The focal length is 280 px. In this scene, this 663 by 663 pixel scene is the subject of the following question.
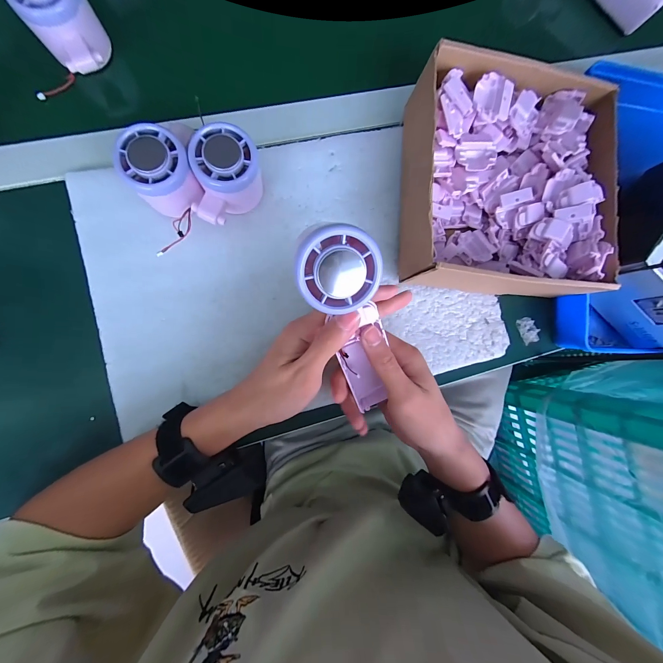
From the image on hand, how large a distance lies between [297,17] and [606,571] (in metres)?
1.02

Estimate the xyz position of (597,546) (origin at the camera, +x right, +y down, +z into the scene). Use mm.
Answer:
(407, 329, 433)

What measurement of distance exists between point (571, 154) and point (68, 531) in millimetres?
533

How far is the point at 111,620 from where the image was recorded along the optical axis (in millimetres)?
208

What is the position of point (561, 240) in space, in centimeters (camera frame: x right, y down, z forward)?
(22.6, -8.9, 27.8)

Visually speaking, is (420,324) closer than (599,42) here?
Yes

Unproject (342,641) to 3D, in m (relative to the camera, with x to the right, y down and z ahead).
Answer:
(0.007, 0.192, 0.175)

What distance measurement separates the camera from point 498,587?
261 mm

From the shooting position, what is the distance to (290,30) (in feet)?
1.62

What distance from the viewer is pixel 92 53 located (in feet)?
0.84

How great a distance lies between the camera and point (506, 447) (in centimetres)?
63.1

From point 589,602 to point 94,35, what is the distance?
64.6 cm

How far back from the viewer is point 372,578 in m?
0.22

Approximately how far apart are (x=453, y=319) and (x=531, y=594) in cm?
25.2

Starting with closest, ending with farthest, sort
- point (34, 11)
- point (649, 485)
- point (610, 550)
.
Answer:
1. point (34, 11)
2. point (649, 485)
3. point (610, 550)

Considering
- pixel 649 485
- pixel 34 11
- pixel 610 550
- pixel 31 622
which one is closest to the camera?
pixel 31 622

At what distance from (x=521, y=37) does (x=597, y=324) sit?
0.44 m

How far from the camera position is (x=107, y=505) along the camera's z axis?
22.8cm

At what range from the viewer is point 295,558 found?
240 millimetres

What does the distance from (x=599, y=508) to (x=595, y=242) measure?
40.6 cm

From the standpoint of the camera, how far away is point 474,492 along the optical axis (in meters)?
0.26

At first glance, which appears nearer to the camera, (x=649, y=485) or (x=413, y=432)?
(x=413, y=432)
